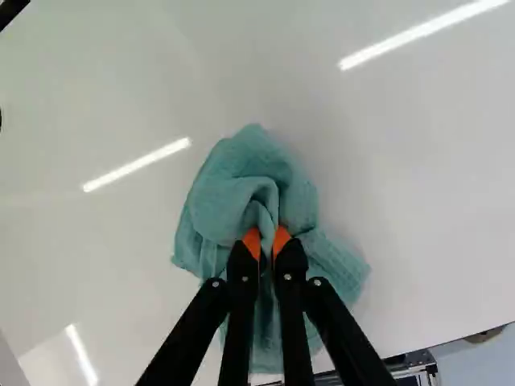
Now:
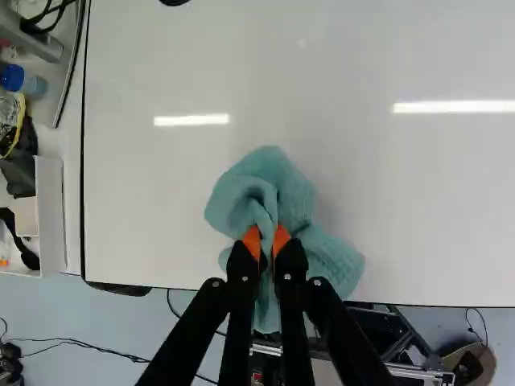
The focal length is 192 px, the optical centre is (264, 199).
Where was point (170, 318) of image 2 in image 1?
hidden
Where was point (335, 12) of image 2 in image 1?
[114, 103]
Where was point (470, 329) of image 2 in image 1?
hidden
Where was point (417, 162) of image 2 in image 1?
hidden
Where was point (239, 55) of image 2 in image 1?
[54, 180]
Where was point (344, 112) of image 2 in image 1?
[164, 207]
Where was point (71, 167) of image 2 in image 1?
out of view
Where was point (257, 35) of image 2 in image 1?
[60, 154]
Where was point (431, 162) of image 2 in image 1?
hidden
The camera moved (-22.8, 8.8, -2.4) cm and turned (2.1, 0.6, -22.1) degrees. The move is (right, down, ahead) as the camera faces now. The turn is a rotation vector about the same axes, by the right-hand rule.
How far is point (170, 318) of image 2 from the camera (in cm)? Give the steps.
Same point in image 1: hidden, so can't triangulate
Estimated depth ~ 119.3 cm
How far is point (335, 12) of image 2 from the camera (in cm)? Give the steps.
Same point in image 1: (114, 103)
Lens distortion: small
Corrected for the turn = (114, 103) rotated by (-2.1, -0.6, 22.1) degrees = (159, 62)
Shift in x = 159 - 335 = -176 px
Pixels from centre = 159 - 264 = -105 px
Depth = (focal length * move right - pixels from centre * move ahead) / shift = (192 * (-22.8) - (-105) * (-2.4)) / (-176) = (-4377.6 - 252) / (-176) = -4629.6 / (-176) = 26.3 cm
